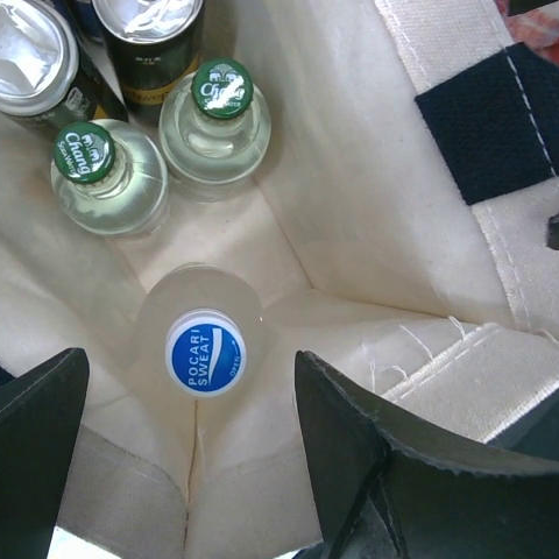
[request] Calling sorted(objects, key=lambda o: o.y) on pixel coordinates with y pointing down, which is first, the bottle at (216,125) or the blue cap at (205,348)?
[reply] the bottle
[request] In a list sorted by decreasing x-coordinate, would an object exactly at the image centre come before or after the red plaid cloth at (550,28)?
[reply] after
